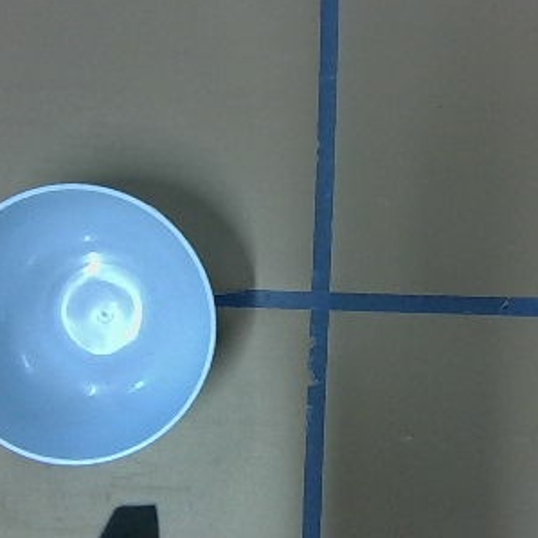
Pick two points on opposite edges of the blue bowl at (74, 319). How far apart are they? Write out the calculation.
Physical size ≈ 13.6 cm
Edges: (74, 184), (74, 463)
Apparent size = 463 − 184 = 279 px
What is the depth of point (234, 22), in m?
0.453
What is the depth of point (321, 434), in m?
0.460
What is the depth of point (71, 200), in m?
0.410
